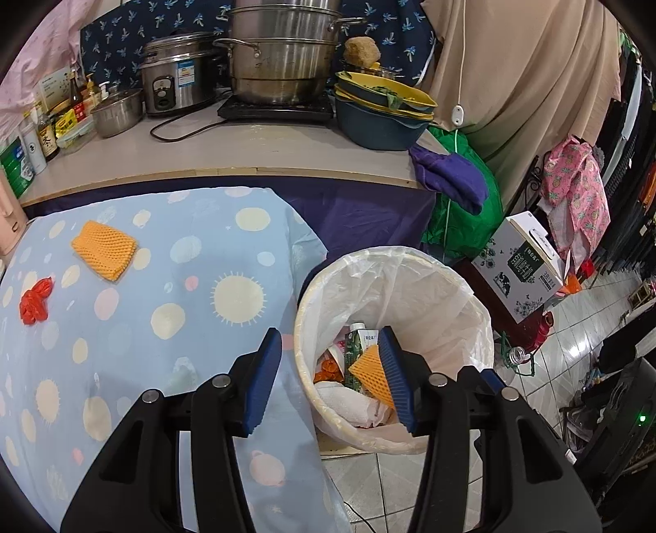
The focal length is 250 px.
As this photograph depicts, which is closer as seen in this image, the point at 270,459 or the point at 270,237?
the point at 270,459

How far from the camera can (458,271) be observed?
78.3cm

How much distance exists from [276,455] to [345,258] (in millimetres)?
235

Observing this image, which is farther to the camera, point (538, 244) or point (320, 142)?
point (538, 244)

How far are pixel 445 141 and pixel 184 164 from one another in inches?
29.73

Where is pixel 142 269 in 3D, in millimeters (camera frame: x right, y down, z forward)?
(-250, 5, 271)

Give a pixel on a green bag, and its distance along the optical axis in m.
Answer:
[458, 221], 0.650 m

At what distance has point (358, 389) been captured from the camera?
0.37 metres

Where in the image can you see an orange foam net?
(371, 375)

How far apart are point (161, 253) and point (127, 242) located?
5.7 centimetres

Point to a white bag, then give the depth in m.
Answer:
(410, 279), 0.347 m

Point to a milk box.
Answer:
(521,267)

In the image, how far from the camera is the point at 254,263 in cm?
31.7

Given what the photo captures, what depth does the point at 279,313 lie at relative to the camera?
284mm

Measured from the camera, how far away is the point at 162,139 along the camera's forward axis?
1.413 ft

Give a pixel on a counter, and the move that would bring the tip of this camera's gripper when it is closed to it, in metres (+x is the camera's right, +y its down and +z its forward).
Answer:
(230,148), offset (-0.194, -0.267, 0.302)

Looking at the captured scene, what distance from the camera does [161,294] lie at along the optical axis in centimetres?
26.0

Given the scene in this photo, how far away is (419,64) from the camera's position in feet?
1.95

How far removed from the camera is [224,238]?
12.97 inches

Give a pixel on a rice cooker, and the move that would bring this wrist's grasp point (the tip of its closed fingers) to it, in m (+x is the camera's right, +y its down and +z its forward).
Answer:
[176,78], offset (-0.409, -0.541, 0.312)

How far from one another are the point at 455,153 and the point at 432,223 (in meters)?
0.22

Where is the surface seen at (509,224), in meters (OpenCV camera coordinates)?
(0.527, -0.122, 0.589)
